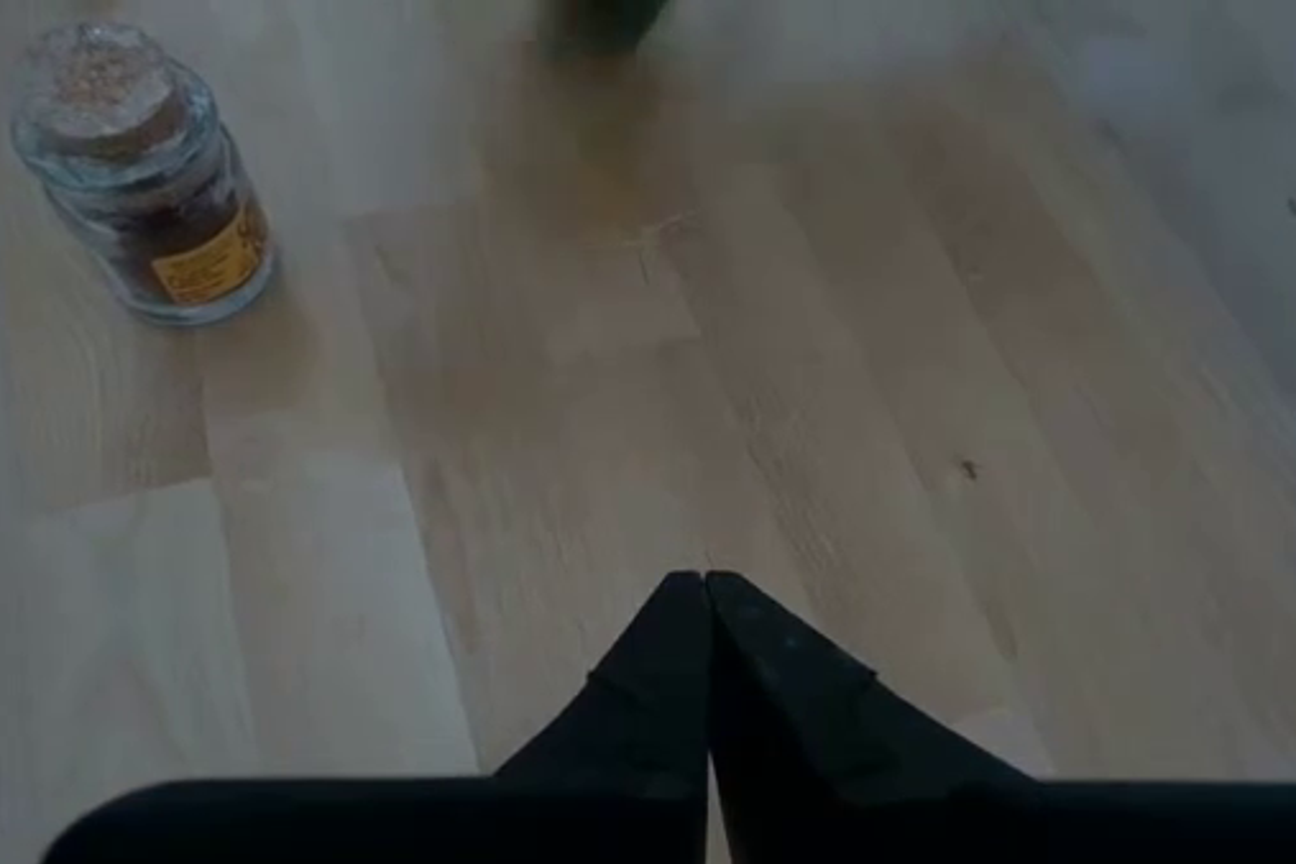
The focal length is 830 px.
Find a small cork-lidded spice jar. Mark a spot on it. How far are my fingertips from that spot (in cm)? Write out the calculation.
Where the fingertips would meet: pixel (705, 604), depth ≈ 10.9 cm
Small cork-lidded spice jar: pixel (126, 149), depth ≈ 16.3 cm
Ahead = object depth − fingertip depth = 16.3 − 10.9 = 5.4 cm
Right of the fingertips ≈ -11.0 cm
Down from the fingertips ≈ -8.1 cm
Distance = √(ahead² + right² + down²) = √(5.4² + (-11.0)² + (-8.1)²) = 14.7 cm
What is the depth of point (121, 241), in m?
0.181
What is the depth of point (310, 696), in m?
0.180
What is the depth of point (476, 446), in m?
0.208
